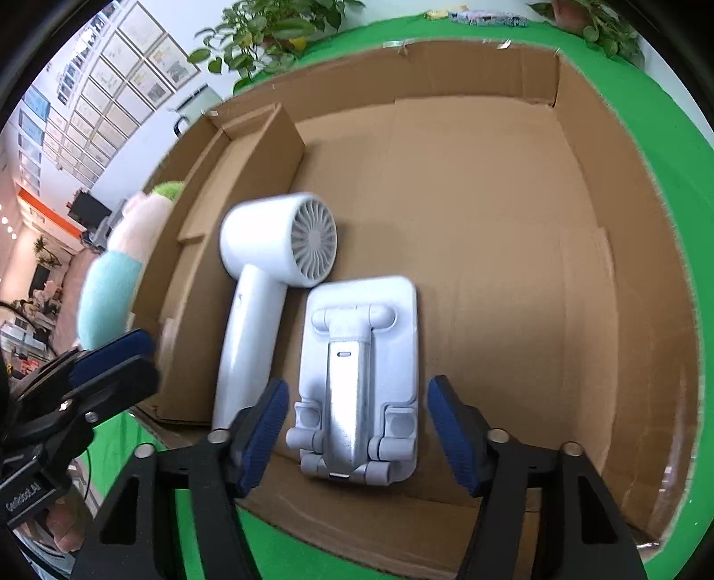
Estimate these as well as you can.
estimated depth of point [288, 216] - 14.0 centimeters
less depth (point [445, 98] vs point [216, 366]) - point [216, 366]
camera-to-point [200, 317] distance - 15.1 centimeters
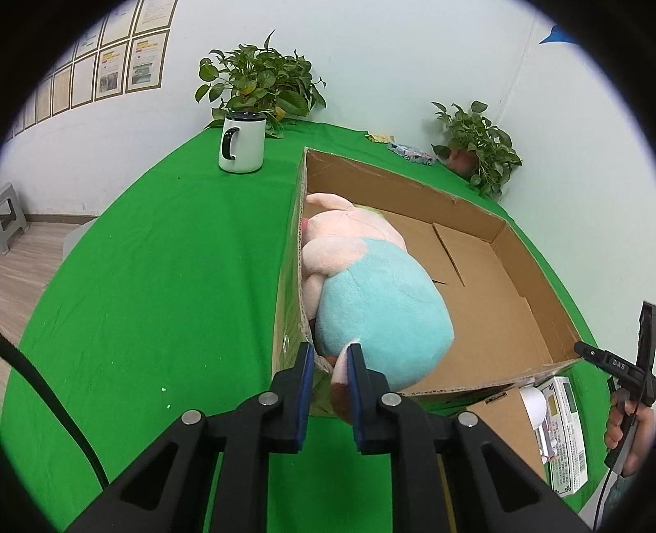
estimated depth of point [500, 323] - 31.4 centimeters
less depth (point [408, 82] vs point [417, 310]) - point [417, 310]
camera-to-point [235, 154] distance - 39.4 centimeters
